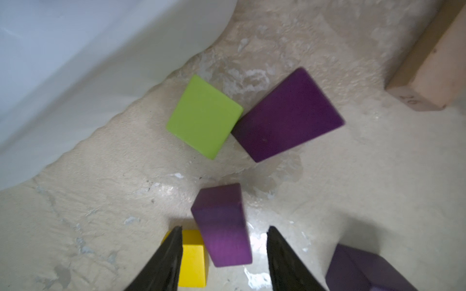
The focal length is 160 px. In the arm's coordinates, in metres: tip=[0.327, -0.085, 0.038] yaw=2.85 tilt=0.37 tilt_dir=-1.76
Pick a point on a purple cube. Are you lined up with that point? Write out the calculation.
Purple cube: at (217, 211)
Spot straight below the gripper: (225, 230)
Error right in the image ~ -0.004 m
Error up in the image ~ 0.013 m
Image right, in the arm's axes = (cos(yaw), sin(yaw)) = (cos(2.85), sin(2.85)) = (-0.958, 0.287)
Image up, in the arm's axes = (-sin(yaw), cos(yaw)) = (-0.287, -0.958)
Move = error right * image right + error up * image up = -0.004 * (-0.958, 0.287) + 0.013 * (-0.287, -0.958) = (0.000, -0.014) m
Goal = tip + move = (0.327, -0.085) + (0.000, -0.014) = (0.327, -0.099) m
Length of the move = sqrt(0.000**2 + (-0.014)**2) = 0.014 m
Lined up (within 0.02 m)? 0.014 < 0.02, so yes
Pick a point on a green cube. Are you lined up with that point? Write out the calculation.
Green cube: at (206, 114)
Spot straight below the gripper: (225, 230)
Error right in the image ~ -0.008 m
Error up in the image ~ 0.064 m
Image right, in the arm's axes = (cos(yaw), sin(yaw)) = (cos(2.85), sin(2.85)) = (-0.958, 0.287)
Image up, in the arm's axes = (-sin(yaw), cos(yaw)) = (-0.287, -0.958)
Move = error right * image right + error up * image up = -0.008 * (-0.958, 0.287) + 0.064 * (-0.287, -0.958) = (-0.011, -0.064) m
Goal = tip + move = (0.327, -0.085) + (-0.011, -0.064) = (0.316, -0.149) m
Length of the move = sqrt((-0.011)**2 + (-0.064)**2) = 0.065 m
Lined up (within 0.02 m)? 0.065 >= 0.02, so no
